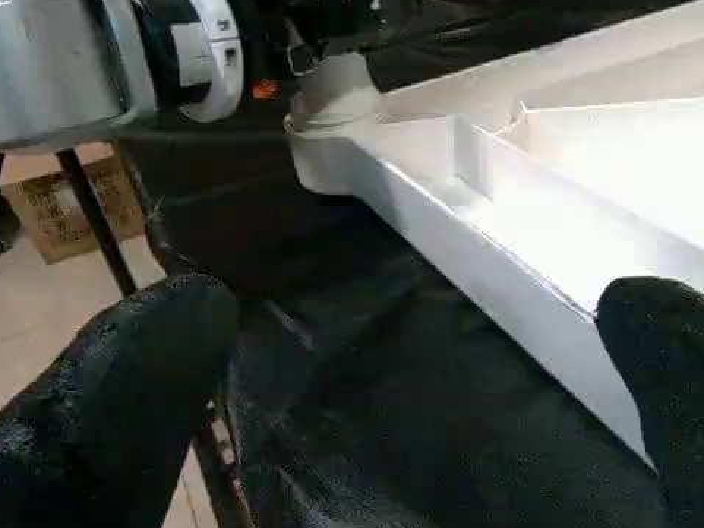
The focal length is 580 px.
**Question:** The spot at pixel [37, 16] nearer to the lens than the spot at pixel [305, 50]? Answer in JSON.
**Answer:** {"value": true}

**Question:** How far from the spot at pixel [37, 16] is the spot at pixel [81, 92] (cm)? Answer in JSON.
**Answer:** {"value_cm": 2.6}

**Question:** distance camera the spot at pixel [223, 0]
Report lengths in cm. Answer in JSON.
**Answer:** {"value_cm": 21.4}

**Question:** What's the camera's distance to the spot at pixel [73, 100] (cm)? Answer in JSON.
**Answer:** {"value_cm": 19.8}

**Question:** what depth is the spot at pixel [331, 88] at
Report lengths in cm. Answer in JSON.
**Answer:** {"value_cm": 26.4}

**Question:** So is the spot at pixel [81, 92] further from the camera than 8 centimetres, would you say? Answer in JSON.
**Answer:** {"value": true}

